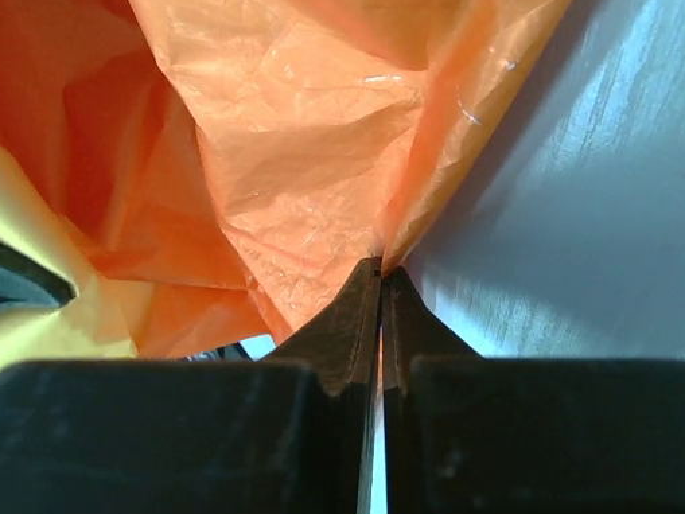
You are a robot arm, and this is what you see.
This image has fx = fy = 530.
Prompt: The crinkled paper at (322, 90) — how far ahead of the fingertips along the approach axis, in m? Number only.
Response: 0.023

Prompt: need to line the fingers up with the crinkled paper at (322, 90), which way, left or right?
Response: left

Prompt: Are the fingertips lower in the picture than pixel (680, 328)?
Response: no

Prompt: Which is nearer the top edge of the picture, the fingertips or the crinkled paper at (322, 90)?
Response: the crinkled paper at (322, 90)

